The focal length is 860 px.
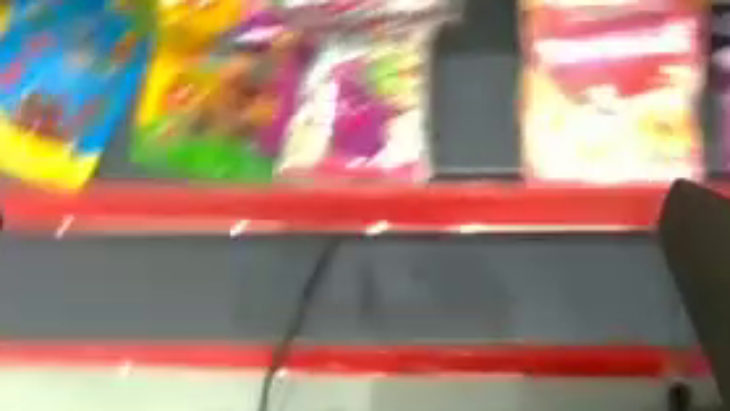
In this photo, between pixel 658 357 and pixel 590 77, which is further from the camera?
pixel 658 357

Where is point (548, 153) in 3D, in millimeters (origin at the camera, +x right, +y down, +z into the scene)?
(125, -35, 617)

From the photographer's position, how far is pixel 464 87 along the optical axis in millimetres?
640

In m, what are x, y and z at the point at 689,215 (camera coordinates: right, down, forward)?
(0.046, 0.002, 0.130)

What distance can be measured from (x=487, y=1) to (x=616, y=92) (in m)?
0.12

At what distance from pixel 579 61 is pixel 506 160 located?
0.08 m

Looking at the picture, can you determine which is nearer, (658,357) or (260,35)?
(260,35)

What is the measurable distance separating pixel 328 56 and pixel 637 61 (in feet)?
0.69

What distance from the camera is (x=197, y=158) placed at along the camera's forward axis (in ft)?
2.02

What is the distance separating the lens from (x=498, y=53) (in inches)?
25.45

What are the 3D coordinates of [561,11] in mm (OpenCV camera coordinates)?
(132, -132, 616)

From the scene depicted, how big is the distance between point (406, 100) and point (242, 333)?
46.5 cm

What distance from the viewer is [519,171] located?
0.62m

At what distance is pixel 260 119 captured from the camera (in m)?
0.63

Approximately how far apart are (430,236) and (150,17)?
1.509ft

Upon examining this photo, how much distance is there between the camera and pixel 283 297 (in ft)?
3.25

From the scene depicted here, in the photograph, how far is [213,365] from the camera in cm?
100.8

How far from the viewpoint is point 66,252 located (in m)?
1.00

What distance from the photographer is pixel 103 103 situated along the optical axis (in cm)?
63.8

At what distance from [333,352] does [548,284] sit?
25.5cm
